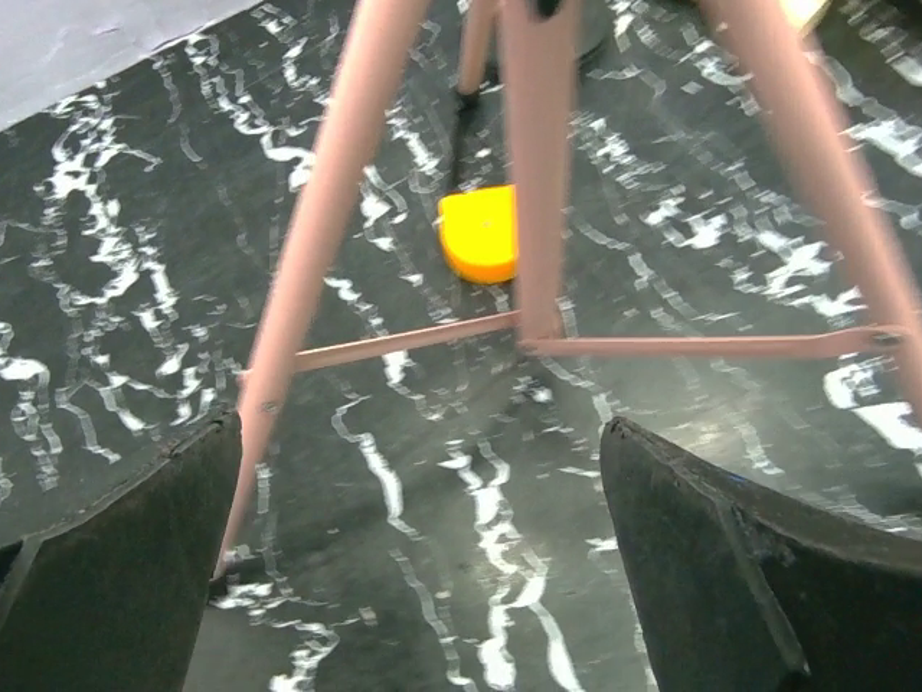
In standard image pixel coordinates, would the check x(the tripod leg at (373,29)) > x(the pink leg at (539,61)) pass? no
In the camera's view, should the gripper head left or right to get from the tripod leg at (373,29) to the pink leg at (539,61)? right
